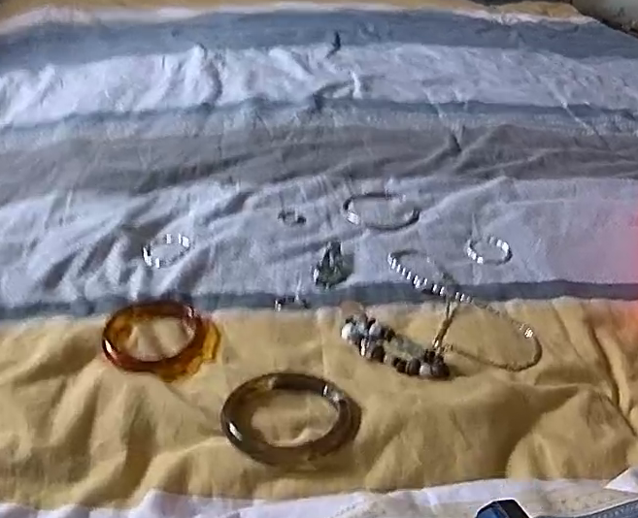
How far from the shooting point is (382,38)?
1.176 metres

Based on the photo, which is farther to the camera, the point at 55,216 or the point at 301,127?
the point at 301,127

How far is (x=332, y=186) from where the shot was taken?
0.609 metres

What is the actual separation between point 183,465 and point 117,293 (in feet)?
0.622

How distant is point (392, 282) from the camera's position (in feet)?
1.559

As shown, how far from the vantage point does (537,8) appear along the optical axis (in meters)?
1.509

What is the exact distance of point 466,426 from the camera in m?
0.342

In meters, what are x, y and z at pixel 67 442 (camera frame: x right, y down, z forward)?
(-0.154, 0.113, 0.334)

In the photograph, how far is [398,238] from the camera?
0.533 metres

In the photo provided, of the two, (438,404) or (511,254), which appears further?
(511,254)

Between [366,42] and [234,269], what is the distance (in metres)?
0.804

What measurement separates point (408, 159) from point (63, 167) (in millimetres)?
400

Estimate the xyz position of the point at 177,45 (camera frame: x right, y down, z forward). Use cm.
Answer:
(-27.7, -44.9, 116.4)

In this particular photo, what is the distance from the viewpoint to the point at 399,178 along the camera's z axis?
24.81 inches

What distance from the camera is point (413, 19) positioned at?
1.316 m

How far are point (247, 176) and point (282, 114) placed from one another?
0.616 feet

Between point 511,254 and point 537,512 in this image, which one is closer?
point 537,512
